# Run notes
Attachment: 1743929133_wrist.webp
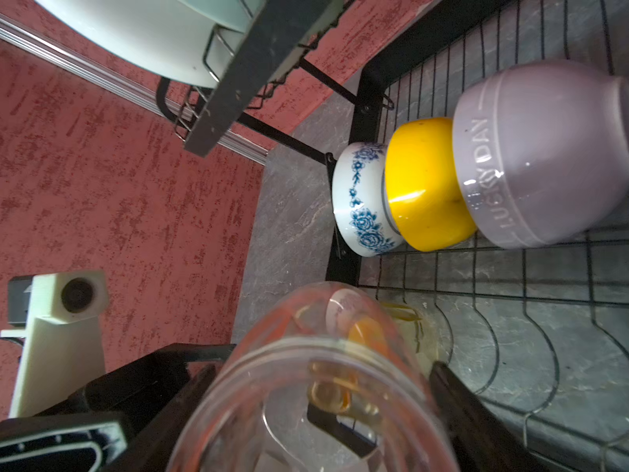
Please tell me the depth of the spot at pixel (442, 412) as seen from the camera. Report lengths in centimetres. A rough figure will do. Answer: 8
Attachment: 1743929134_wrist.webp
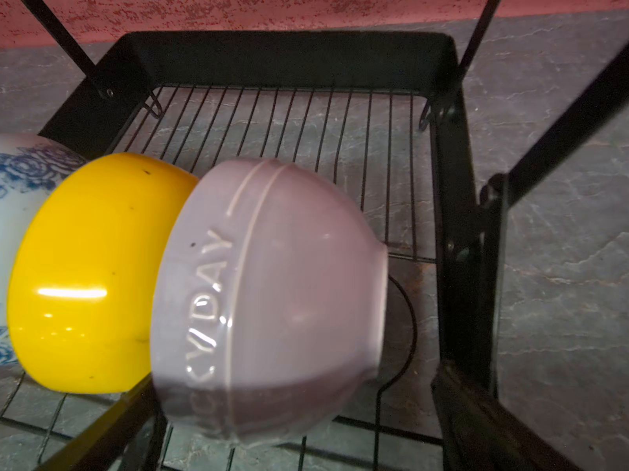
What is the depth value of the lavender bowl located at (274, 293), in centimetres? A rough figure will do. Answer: 7
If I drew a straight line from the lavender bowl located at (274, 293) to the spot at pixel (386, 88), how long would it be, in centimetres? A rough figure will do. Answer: 22
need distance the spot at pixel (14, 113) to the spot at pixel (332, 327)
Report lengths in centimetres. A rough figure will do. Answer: 47
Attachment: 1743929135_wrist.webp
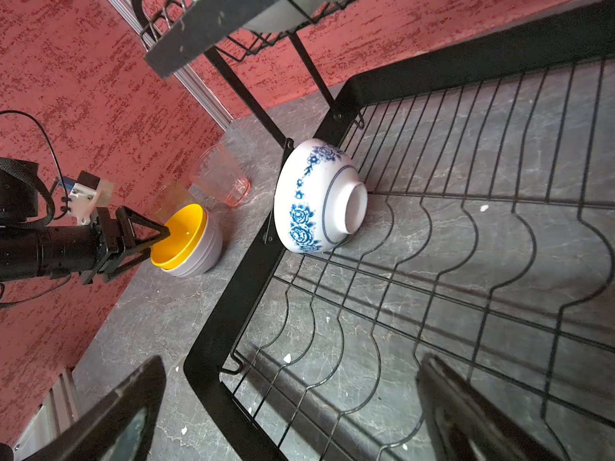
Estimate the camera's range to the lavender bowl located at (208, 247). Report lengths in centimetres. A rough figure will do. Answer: 40
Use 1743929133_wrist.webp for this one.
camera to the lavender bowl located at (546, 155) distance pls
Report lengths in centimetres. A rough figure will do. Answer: 13
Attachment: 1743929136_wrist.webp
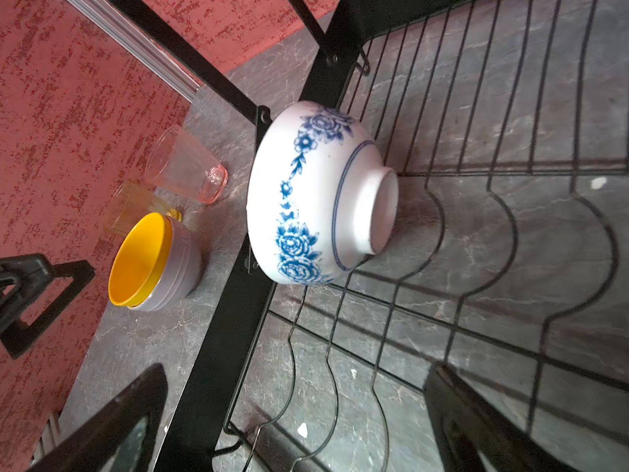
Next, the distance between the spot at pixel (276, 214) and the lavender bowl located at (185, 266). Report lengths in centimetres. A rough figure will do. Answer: 22
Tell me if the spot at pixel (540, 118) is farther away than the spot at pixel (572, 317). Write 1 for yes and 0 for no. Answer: 1
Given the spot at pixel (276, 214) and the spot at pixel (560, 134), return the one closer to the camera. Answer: spot at pixel (276, 214)
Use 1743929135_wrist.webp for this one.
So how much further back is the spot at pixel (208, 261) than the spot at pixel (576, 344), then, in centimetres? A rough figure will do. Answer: 22
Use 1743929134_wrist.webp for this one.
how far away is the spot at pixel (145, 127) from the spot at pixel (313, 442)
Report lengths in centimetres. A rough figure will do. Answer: 31
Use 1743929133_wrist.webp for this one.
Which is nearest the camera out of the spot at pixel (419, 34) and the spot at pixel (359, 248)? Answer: spot at pixel (359, 248)
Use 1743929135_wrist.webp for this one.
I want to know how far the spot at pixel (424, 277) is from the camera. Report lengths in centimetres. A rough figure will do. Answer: 25
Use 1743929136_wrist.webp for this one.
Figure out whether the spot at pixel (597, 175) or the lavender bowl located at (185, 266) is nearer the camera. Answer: spot at pixel (597, 175)
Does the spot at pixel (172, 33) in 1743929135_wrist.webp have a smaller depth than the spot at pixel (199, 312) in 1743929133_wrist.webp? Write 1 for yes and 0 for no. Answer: 1
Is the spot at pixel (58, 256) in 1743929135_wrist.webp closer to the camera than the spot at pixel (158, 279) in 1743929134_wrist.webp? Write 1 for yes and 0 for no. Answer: 0
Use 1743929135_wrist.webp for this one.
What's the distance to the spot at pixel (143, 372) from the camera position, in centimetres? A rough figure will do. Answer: 8
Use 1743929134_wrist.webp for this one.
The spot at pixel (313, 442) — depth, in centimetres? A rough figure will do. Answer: 16
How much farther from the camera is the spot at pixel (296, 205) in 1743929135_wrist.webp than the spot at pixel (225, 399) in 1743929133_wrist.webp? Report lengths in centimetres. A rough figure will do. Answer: 16
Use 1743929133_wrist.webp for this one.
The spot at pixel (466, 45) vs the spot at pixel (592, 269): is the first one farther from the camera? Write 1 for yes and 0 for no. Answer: 1
